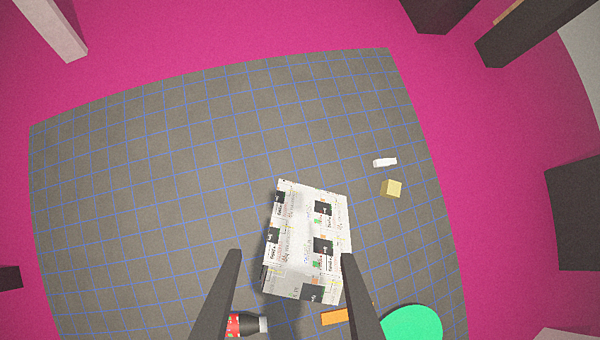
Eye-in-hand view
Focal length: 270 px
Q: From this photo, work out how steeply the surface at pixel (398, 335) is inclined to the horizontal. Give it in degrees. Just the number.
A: 0
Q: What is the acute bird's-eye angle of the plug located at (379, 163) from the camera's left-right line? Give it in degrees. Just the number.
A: 8
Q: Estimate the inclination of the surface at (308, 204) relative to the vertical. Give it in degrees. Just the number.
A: 50
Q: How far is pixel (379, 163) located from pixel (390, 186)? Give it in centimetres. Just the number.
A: 5
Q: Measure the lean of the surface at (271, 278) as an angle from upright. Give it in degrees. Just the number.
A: 90
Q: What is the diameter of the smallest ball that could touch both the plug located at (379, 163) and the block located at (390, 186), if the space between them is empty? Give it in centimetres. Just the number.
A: 3
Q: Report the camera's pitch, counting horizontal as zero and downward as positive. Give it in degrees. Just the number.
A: 74
